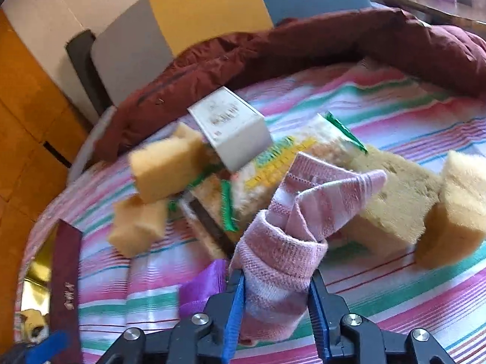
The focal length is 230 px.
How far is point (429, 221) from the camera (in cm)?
11.9
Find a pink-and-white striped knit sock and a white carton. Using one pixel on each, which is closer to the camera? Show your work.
Pink-and-white striped knit sock: at (283, 246), depth ≈ 10.2 cm
White carton: at (233, 126), depth ≈ 19.0 cm
Comparison: 10.2 < 19.0
Closer: pink-and-white striped knit sock
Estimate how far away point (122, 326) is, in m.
0.190
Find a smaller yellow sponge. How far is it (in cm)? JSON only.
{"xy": [138, 224], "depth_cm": 19.2}
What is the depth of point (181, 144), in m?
0.196
